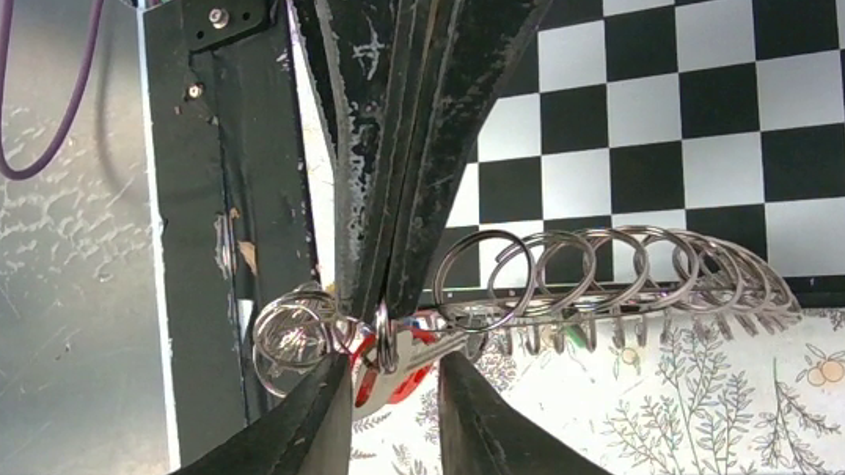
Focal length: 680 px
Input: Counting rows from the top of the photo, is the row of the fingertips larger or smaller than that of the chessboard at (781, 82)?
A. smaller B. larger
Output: B. larger
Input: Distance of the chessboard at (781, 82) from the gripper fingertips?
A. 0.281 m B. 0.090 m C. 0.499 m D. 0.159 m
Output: A. 0.281 m
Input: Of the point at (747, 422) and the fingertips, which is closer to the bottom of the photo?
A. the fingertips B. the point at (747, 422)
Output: B. the point at (747, 422)
